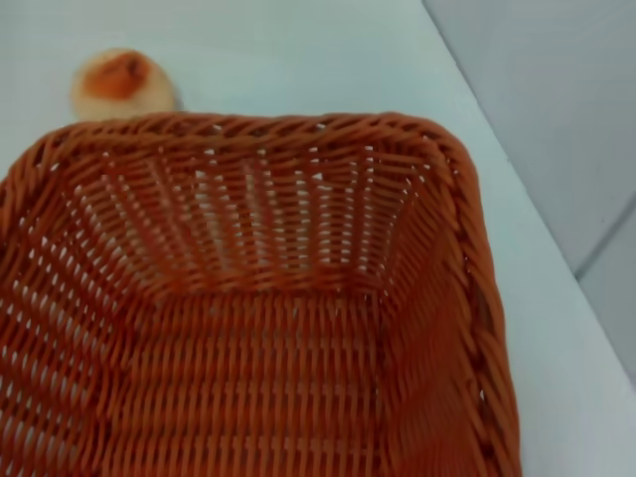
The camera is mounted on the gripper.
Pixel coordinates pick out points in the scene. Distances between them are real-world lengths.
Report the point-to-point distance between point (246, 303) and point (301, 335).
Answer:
Around 1.5 inches
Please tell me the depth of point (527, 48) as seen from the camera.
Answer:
Around 15.5 inches
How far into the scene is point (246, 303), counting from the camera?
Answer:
Around 13.5 inches
